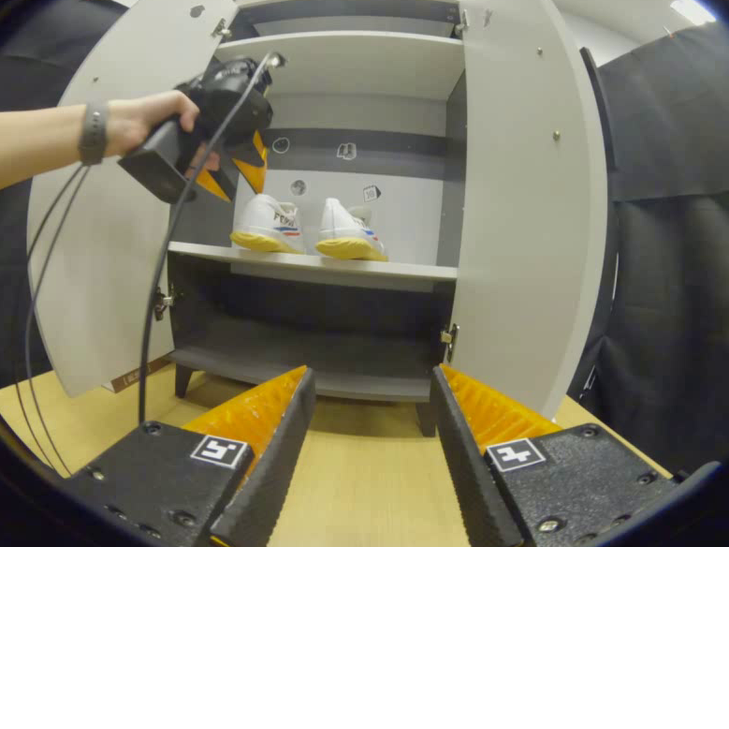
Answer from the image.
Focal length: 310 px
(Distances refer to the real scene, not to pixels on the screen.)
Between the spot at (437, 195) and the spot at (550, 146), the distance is 49 centimetres.
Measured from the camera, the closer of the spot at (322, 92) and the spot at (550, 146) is the spot at (550, 146).
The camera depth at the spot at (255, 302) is 68 centimetres.
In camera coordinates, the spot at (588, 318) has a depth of 15 centimetres.
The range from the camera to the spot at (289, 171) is 67 centimetres.
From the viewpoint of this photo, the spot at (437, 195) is 66 centimetres away.
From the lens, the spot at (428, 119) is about 63 centimetres away.
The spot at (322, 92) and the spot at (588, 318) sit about 78 centimetres from each other.
